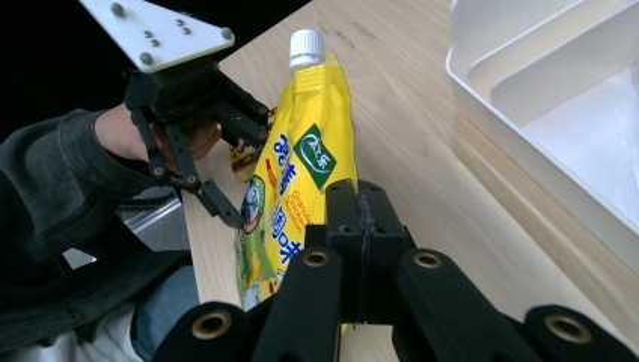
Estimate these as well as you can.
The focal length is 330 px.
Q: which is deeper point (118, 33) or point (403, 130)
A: Point (403, 130), I'd say.
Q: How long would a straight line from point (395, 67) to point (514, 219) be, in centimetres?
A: My estimate is 20cm.
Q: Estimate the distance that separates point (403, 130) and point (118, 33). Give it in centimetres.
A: Just about 23cm.
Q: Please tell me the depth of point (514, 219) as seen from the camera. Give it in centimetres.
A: Looks like 23cm.
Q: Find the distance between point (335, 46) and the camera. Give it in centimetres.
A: 41cm.
